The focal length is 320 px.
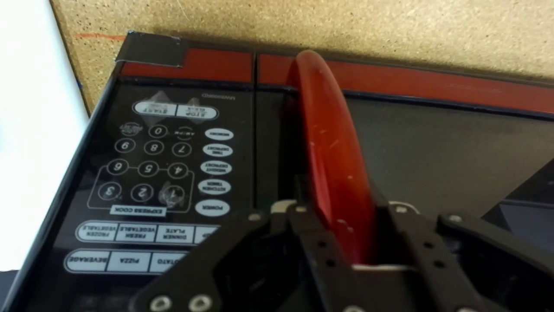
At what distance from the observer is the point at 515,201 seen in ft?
0.678

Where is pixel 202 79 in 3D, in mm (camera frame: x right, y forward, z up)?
(-52, 222, 54)

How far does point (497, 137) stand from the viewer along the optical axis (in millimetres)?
244

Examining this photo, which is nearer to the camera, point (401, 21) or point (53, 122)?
point (401, 21)

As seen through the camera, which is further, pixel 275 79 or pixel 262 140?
pixel 275 79

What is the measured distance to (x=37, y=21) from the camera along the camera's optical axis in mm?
259

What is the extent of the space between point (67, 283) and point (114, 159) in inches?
2.56

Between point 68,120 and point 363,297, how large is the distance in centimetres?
36.1

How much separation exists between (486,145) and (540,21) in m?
0.139

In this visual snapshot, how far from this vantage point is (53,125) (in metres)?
0.340

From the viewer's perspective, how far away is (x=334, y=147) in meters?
0.146

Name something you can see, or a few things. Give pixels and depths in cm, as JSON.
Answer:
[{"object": "keypad", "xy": [149, 168], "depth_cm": 17.1}, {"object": "upright red handle", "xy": [330, 141], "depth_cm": 14.8}]

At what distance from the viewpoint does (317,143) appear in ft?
0.485

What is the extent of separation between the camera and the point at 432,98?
0.253m

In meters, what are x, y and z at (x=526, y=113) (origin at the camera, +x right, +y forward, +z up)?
(0.208, 0.264, 0.037)

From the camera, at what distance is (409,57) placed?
30.2 centimetres

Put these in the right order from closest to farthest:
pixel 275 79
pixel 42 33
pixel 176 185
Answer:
pixel 176 185 → pixel 275 79 → pixel 42 33

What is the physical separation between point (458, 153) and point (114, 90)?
237 millimetres
